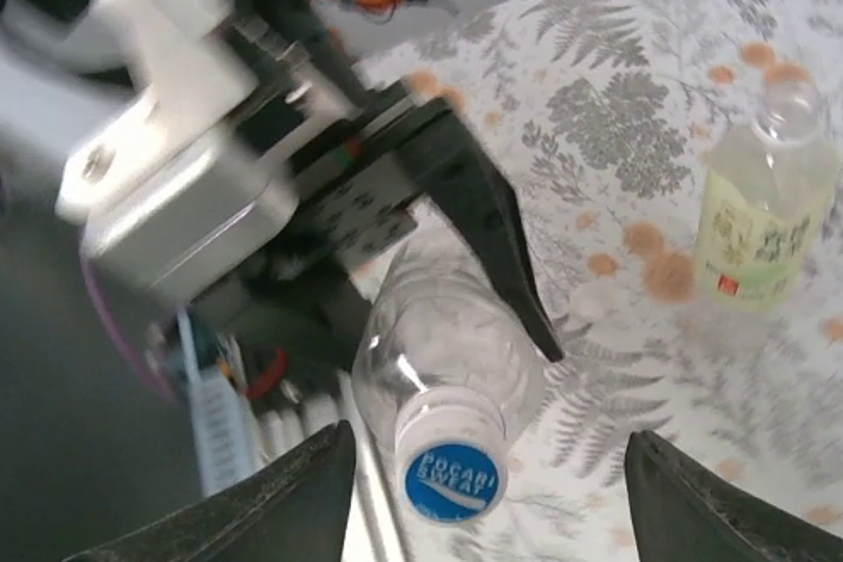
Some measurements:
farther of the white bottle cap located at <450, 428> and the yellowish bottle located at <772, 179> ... the yellowish bottle
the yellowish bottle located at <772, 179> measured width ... 6cm
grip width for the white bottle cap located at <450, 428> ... 3cm
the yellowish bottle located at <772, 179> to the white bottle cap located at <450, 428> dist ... 23cm
